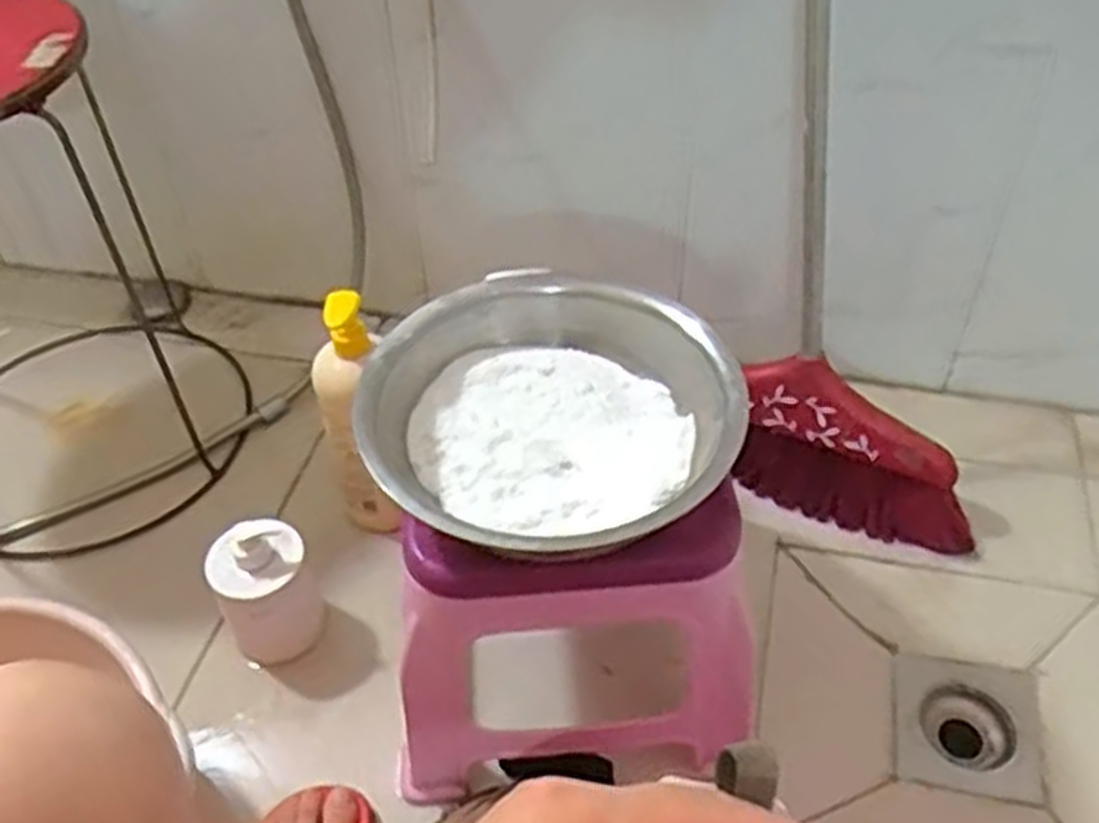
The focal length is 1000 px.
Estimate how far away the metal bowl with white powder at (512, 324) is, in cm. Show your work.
Endpoints: (350, 412), (748, 412)
Physical size ≈ 27.5 cm
Apparent size = 748 - 350 = 398 px
Depth = focal length * physical size / apparent size = 1000 * 27.5 / 398 = 69.1 cm
